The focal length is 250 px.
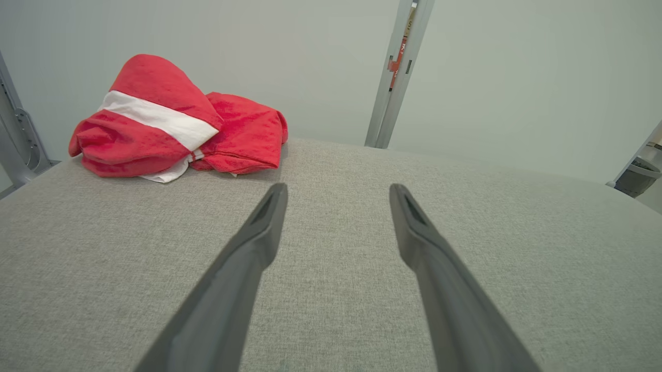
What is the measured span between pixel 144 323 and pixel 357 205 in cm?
21.9

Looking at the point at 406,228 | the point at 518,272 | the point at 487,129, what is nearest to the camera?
the point at 406,228

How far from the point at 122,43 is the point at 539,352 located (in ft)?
2.966

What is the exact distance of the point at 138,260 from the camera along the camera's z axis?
0.205 metres

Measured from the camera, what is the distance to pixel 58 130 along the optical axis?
68.4 cm

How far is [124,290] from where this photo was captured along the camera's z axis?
0.183 metres

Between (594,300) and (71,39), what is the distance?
41.52 inches

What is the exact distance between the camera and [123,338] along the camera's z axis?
15.9cm

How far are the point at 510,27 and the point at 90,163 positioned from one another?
0.890 metres

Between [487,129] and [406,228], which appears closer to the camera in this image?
[406,228]

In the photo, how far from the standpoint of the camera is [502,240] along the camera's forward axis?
0.953ft

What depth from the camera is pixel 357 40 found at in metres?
0.623

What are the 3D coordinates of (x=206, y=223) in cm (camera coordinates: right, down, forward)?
(-12.1, 4.5, 24.6)

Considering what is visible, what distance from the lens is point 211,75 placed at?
64.1 cm

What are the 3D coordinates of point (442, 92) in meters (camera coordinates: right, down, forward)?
(0.313, -0.243, 0.706)

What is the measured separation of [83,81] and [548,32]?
4.001ft

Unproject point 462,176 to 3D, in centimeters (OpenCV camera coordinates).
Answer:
(21.7, -0.3, 41.6)

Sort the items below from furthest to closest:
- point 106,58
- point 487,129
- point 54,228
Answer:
point 487,129 > point 106,58 > point 54,228

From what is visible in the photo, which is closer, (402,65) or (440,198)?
(440,198)

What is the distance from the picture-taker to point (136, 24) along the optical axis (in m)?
0.567

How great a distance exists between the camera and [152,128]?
274 mm

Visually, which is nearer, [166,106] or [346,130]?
[166,106]

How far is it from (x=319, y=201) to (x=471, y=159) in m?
0.726
